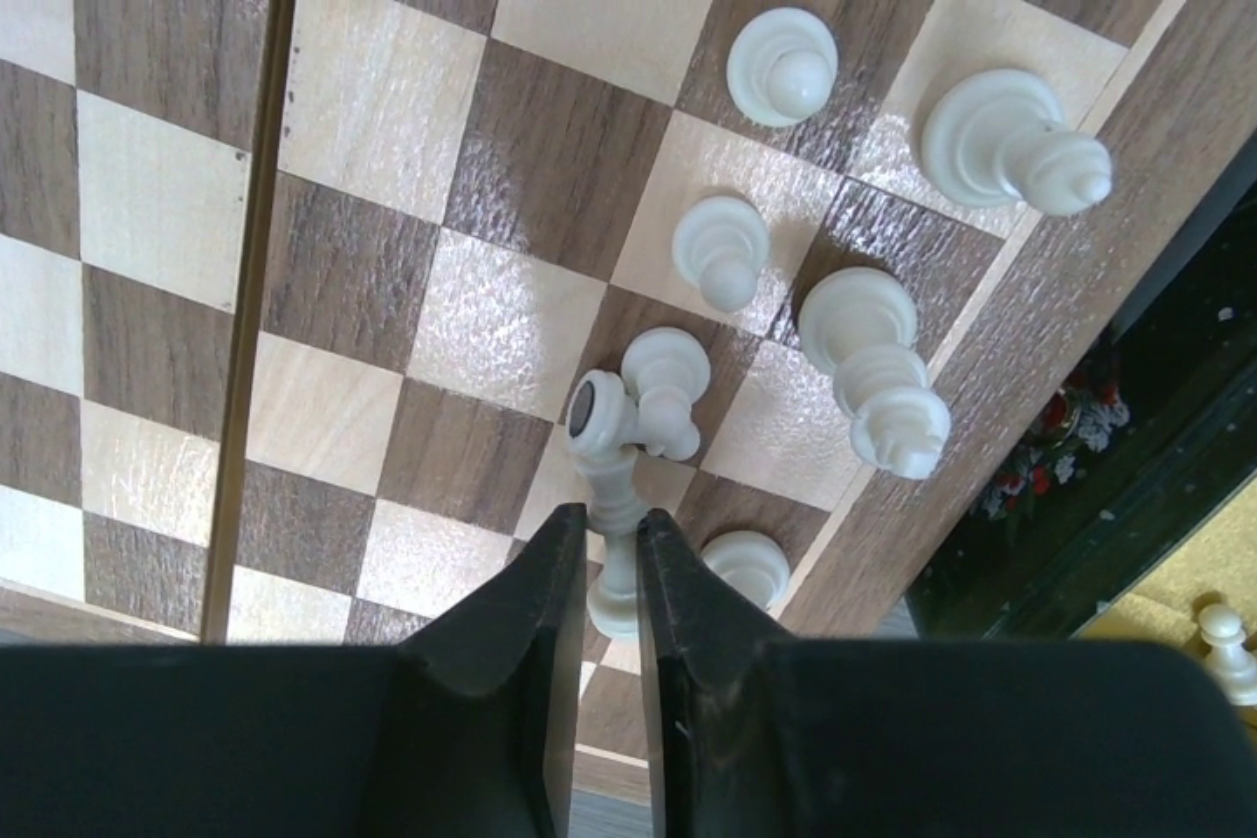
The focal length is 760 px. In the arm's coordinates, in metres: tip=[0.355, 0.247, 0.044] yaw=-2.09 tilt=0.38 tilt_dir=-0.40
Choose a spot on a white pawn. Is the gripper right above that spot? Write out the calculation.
White pawn: pixel (1240, 673)
Spot straight below the gripper: (607, 519)
Error right in the image ≈ 0.156 m
Error up in the image ≈ -0.056 m
Image right, in the arm's axes = (cos(yaw), sin(yaw)) = (cos(-2.09), sin(-2.09)) = (-0.496, -0.868)
Image up, in the arm's axes = (-sin(yaw), cos(yaw)) = (0.868, -0.496)
Move = error right × image right + error up × image up = 0.156 × (-0.496, -0.868) + (-0.056) × (0.868, -0.496) = (-0.126, -0.108) m
Goal = tip + move = (0.355, 0.247) + (-0.126, -0.108) = (0.229, 0.139) m
Distance to move = √((-0.126)² + (-0.108)²) = 0.166 m
Lined up (within 0.02 m)? 0.166 ≥ 0.02, so no
